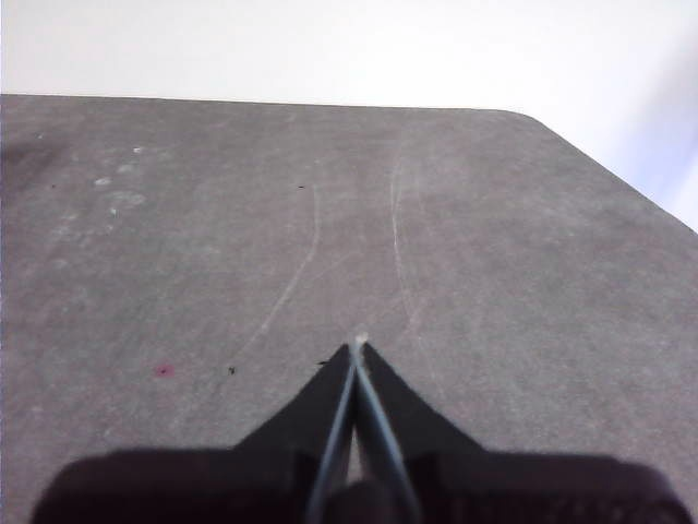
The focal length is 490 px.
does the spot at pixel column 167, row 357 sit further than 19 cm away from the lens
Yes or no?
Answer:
Yes.
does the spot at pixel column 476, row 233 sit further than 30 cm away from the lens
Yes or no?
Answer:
Yes.
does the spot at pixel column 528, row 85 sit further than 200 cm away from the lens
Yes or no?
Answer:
No.
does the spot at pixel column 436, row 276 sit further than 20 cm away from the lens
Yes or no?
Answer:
Yes.
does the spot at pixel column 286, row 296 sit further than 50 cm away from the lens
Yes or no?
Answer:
No.
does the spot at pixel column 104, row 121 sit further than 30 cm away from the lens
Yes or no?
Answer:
Yes.
